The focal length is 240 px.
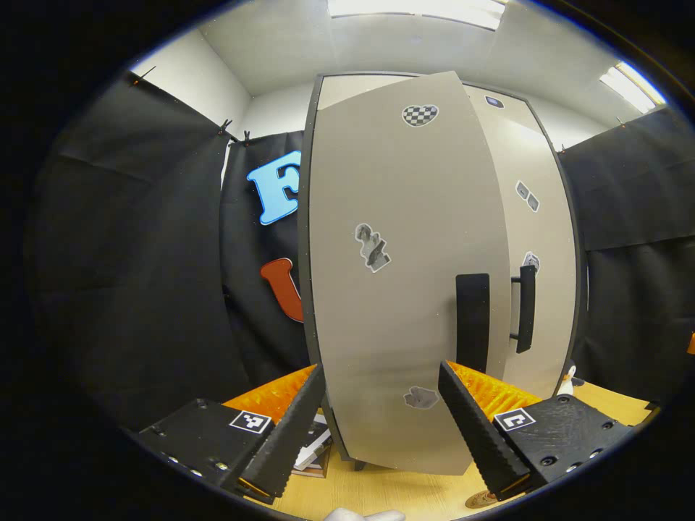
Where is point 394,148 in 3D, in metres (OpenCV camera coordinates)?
(0.052, -0.155, 0.251)

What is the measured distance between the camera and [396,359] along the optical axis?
0.807ft

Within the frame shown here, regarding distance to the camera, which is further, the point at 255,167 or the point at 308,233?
the point at 255,167

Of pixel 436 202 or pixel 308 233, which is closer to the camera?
pixel 436 202

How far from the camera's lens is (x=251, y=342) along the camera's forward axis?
33.98 inches

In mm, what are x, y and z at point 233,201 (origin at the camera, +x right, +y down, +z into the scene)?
(-464, -263, 830)

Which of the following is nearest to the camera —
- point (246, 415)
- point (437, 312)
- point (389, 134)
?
point (246, 415)

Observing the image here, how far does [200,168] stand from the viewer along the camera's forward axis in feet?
2.160

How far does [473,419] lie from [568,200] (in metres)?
0.473

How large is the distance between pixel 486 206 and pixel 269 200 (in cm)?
82.7

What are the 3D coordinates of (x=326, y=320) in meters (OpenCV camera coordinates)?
(-0.029, 0.087, 0.294)

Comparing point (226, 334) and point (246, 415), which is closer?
point (246, 415)

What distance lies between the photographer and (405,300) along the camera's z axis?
0.243 m

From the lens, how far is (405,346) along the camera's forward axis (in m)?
0.241

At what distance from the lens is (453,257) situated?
0.711 feet

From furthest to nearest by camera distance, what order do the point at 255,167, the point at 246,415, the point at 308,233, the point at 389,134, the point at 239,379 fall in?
the point at 255,167 > the point at 239,379 > the point at 308,233 > the point at 389,134 > the point at 246,415

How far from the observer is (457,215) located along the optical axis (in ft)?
0.706

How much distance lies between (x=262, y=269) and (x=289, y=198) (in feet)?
1.068

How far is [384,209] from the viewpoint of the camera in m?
0.257

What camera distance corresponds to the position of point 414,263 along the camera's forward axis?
0.783ft

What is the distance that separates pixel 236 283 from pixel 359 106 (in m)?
0.802

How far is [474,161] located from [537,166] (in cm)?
21.2

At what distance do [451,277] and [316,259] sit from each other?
0.170 metres
